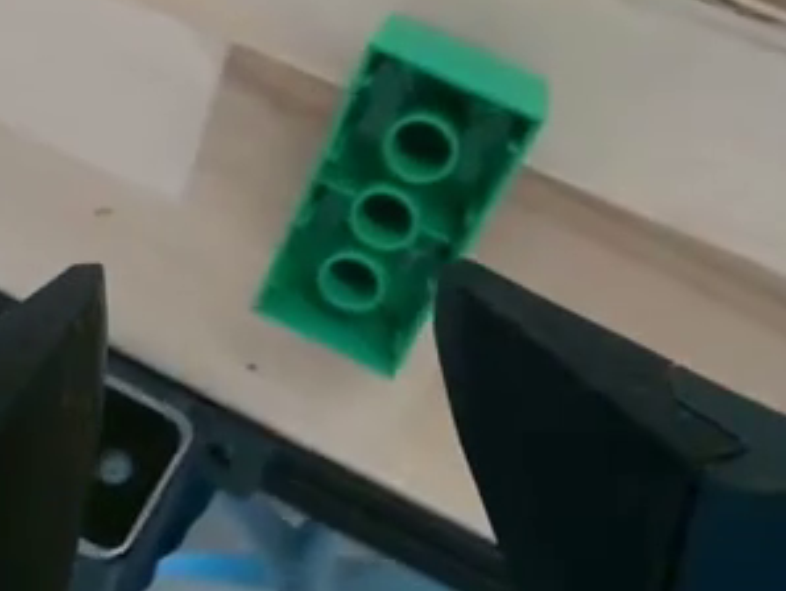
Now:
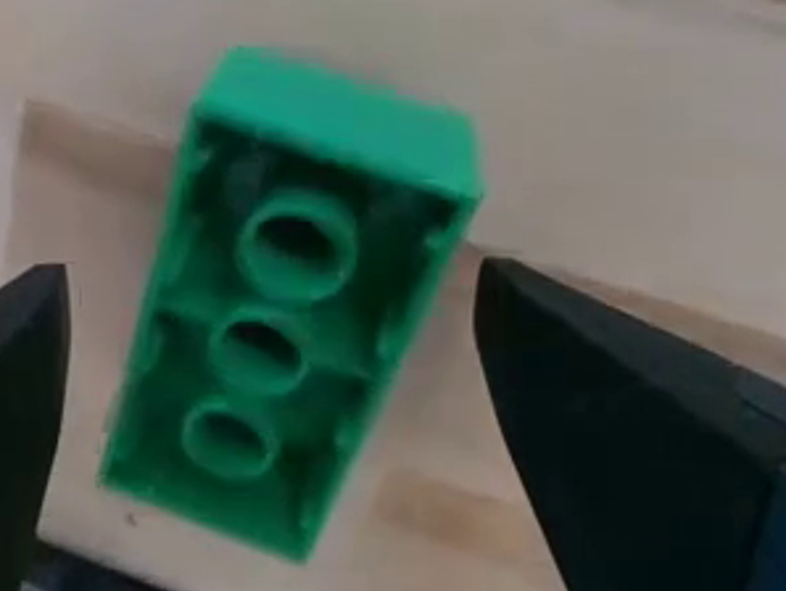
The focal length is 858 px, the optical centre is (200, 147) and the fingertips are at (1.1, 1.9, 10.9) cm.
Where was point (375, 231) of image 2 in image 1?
[471, 141]
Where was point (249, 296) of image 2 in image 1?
[382, 178]
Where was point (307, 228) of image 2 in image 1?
[431, 132]
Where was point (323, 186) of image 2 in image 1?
[442, 107]
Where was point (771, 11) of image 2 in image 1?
[748, 27]
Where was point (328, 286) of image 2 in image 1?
[438, 173]
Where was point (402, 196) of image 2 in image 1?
[495, 115]
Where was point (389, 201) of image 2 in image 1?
[483, 121]
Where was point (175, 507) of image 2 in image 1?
[304, 330]
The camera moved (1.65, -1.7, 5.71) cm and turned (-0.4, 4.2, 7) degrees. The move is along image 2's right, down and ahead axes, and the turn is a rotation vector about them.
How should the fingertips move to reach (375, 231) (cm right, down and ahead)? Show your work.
Match in image 1: (471, 141)
Lens distortion: small
Corrected for the turn = (471, 141) rotated by (0.4, -4.2, -7) degrees = (400, 107)
Disparity in y = 107 − 231 = -124 px
Pixels from centre = 107 − 147 = -40 px
Depth = (focal length × move down − pixels from centre × move ahead) / disparity = (858 × (-1.7) − (-40) × 5.71) / (-124) = (-1458.6 − (-228.4)) / (-124) = -1230.2 / (-124) = 9.9 cm
Right of the camera = (x − centre x) × depth / focal length = (375 − 200) × 9.9 / 858 = 2.0 cm
Down from the camera = (y − centre y) × depth / focal length = (231 − 147) × 9.9 / 858 = 1.0 cm
From the fingertips = (right, down, depth) − fingertips = (2.0, 1.0, 9.9) − (1.1, 1.9, 10.9) = (0.9, -0.9, -1.0) cm
Between the fingers? maybe
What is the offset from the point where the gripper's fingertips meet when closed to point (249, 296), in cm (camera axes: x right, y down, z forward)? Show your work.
Match in image 1: (382, 178)
Lens distortion: small
Corrected for the turn = (382, 178) rotated by (0.4, -4.2, -7) degrees = (319, 153)
Disparity in y = 153 − 296 = -143 px
Pixels from centre = 153 − 147 = 6 px
Depth = (focal length × move down − pixels from centre × move ahead) / disparity = (858 × (-1.7) − 6 × 5.71) / (-143) = (-1458.6 − 34.26) / (-143) = -1492.86 / (-143) = 10.4 cm
Right of the camera = (x − centre x) × depth / focal length = (249 − 200) × 10.4 / 858 = 0.6 cm
Down from the camera = (y − centre y) × depth / focal length = (296 − 147) × 10.4 / 858 = 1.8 cm
From the fingertips = (right, down, depth) − fingertips = (0.6, 1.8, 10.4) − (1.1, 1.9, 10.9) = (-0.5, -0.1, -0.5) cm
Between the fingers? yes
